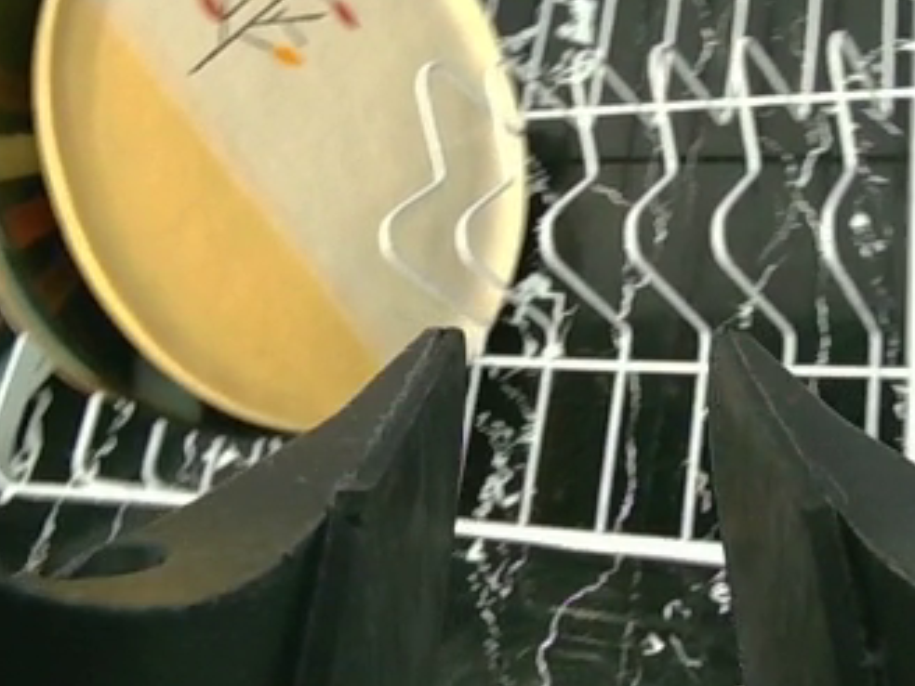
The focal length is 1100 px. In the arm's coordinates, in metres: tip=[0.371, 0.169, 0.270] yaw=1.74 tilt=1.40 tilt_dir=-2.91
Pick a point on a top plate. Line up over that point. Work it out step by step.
Top plate: at (246, 9)
Where the gripper would land: (846, 635)
Gap right in the picture ≈ -0.153 m
Gap up in the picture ≈ 0.182 m
Picture right, in the arm's axes = (cos(yaw), sin(yaw)) = (cos(1.74), sin(1.74)) = (-0.168, 0.986)
Picture up, in the arm's axes = (-sin(yaw), cos(yaw)) = (-0.986, -0.168)
Move = gap right × picture right + gap up × picture up = -0.153 × (-0.168, 0.986) + 0.182 × (-0.986, -0.168) = (-0.154, -0.181) m
Target = tip + move = (0.371, 0.169) + (-0.154, -0.181) = (0.217, -0.012) m
Distance to move = √((-0.154)² + (-0.181)²) = 0.238 m
Lined up before the move (within 0.02 m)? 0.238 ≥ 0.02, so no
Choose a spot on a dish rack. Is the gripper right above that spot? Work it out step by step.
Dish rack: at (762, 107)
Where the gripper would land: (846, 635)
Gap right in the picture ≈ -0.009 m
Gap up in the picture ≈ 0.208 m
Picture right, in the arm's axes = (cos(yaw), sin(yaw)) = (cos(1.74), sin(1.74)) = (-0.168, 0.986)
Picture up, in the arm's axes = (-sin(yaw), cos(yaw)) = (-0.986, -0.168)
Move = gap right × picture right + gap up × picture up = -0.009 × (-0.168, 0.986) + 0.208 × (-0.986, -0.168) = (-0.204, -0.044) m
Target = tip + move = (0.371, 0.169) + (-0.204, -0.044) = (0.167, 0.125) m
Distance to move = √((-0.204)² + (-0.044)²) = 0.209 m
Lined up (within 0.02 m)? 0.209 ≥ 0.02, so no
